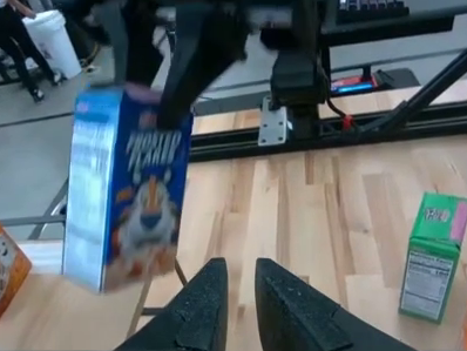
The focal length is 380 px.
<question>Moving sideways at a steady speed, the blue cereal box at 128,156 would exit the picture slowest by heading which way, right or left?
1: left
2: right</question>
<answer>2</answer>
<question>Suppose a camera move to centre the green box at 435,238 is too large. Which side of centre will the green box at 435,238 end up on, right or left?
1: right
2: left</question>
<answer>2</answer>
